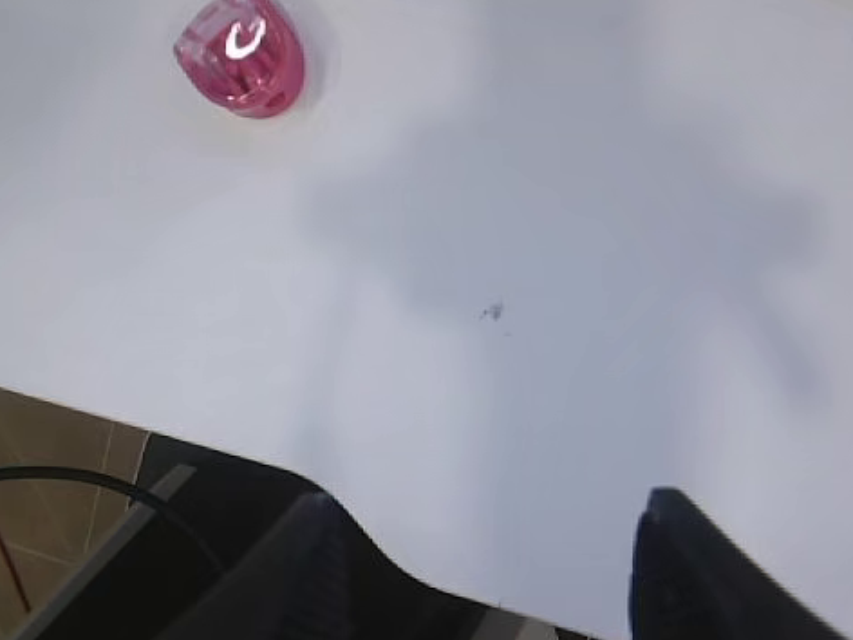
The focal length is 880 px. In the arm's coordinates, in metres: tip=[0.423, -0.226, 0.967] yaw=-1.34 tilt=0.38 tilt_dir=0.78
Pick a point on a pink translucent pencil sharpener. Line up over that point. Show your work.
Pink translucent pencil sharpener: pixel (243, 56)
Where the gripper would land: (582, 353)
Offset right in the image: about -0.113 m
Offset up in the image: about 0.097 m
Image right, in the arm's axes = (cos(yaw), sin(yaw)) = (cos(-1.34), sin(-1.34)) = (0.229, -0.973)
Image up, in the arm's axes = (-sin(yaw), cos(yaw)) = (0.973, 0.229)
Move = offset right * image right + offset up * image up = -0.113 * (0.229, -0.973) + 0.097 * (0.973, 0.229) = (0.069, 0.132) m
Goal = tip + move = (0.423, -0.226) + (0.069, 0.132) = (0.492, -0.094) m
Distance to move = sqrt(0.069^2 + 0.132^2) = 0.149 m
Already lined up (within 0.02 m)? 0.149 >= 0.02, so no
